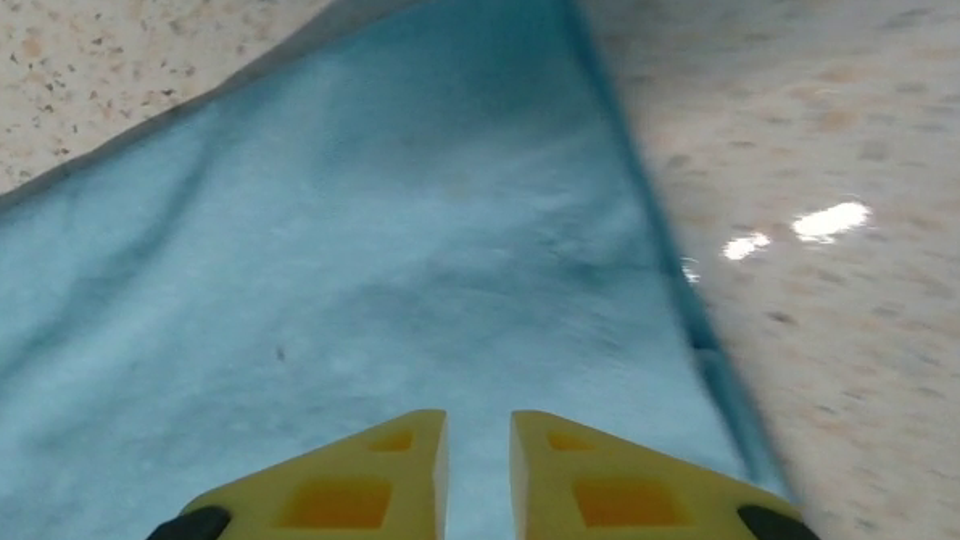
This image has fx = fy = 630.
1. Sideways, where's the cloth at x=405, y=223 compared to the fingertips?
1.6 cm left
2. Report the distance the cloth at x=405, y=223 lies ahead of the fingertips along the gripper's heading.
5.8 cm
